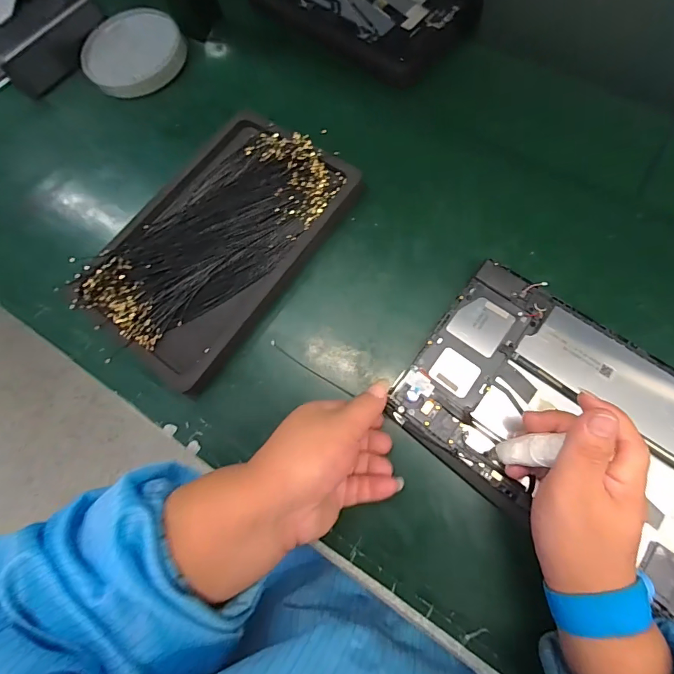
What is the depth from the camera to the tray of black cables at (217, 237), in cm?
36.2
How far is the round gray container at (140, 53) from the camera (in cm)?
45.5
